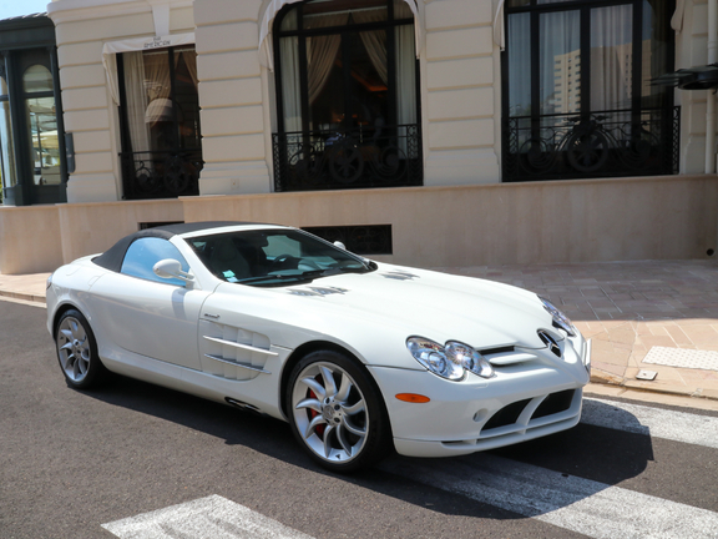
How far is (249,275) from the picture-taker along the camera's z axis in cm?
485

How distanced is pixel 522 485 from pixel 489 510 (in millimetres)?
346

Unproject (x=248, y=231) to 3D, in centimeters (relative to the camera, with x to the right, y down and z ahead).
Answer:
(-88, -30, 543)

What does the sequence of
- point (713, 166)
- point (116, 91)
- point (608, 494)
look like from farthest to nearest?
point (116, 91) > point (713, 166) > point (608, 494)

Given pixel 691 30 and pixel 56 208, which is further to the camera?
pixel 56 208

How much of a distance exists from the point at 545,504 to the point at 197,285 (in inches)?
104

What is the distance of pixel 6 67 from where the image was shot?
645 inches

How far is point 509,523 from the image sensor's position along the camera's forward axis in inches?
128

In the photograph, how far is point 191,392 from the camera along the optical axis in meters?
4.73

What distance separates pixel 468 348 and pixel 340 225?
8480 mm

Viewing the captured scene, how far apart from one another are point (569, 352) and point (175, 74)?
41.3 ft

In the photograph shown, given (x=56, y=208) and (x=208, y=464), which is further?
(x=56, y=208)

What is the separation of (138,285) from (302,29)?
8.87 m

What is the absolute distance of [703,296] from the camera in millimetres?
8232

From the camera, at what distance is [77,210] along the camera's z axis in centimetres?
1451

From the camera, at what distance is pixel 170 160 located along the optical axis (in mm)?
14399

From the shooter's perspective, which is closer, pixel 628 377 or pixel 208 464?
pixel 208 464

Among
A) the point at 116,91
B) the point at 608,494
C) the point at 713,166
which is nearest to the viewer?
the point at 608,494

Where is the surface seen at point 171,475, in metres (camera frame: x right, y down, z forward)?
(-1.08, 1.18, 3.92)

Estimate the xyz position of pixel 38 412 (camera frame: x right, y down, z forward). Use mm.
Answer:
(-2438, 1084, 5171)

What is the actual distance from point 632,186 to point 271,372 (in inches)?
341

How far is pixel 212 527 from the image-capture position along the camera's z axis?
3298 mm

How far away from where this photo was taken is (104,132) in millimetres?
14435
